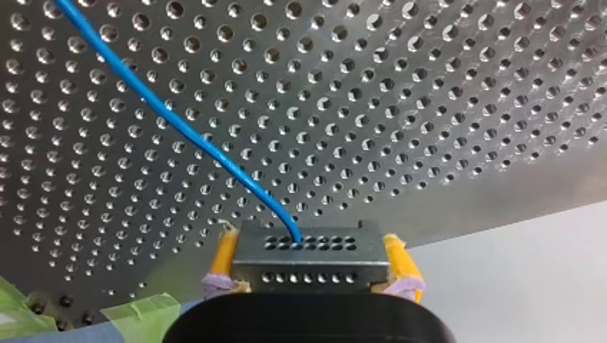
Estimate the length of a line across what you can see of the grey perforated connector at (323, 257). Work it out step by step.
Physical size ≈ 4.1 cm
Endpoints: (232, 259), (387, 257)
Apparent size = √((387 − 232)² + (259 − 257)²) = 155 px
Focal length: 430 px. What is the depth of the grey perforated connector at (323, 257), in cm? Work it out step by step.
Depth = focal length × physical size ÷ apparent size = 430 × 4.1 ÷ 155 = 11.4 cm
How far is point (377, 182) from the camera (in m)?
0.316
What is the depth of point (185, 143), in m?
0.286
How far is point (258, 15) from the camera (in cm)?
23.5
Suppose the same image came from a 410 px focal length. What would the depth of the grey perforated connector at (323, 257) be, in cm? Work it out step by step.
Depth = focal length × physical size ÷ apparent size = 410 × 4.1 ÷ 155 = 10.8 cm
